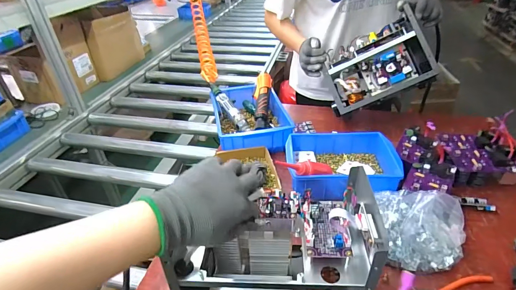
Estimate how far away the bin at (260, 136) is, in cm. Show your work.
Edge pixels: (215, 122), (294, 122)
Actual size across the view ≈ 23.7 cm
Size in pixels = 294 - 215 = 79 px
Focal length ≈ 310 px
Distance = focal length * actual size / size in pixels = 310 * 23.7 / 79 = 93.0 cm
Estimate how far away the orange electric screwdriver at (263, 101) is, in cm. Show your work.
Edge pixels: (263, 72), (261, 129)
Actual size across the view ≈ 17.9 cm
Size in pixels = sqrt((263 - 261)^2 + (129 - 72)^2) = 57 px
Distance = focal length * actual size / size in pixels = 310 * 17.9 / 57 = 97.4 cm
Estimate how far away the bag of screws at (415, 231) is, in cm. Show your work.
Edge pixels: (384, 227), (464, 227)
Actual size across the view ≈ 14.7 cm
Size in pixels = 464 - 384 = 80 px
Distance = focal length * actual size / size in pixels = 310 * 14.7 / 80 = 57.0 cm
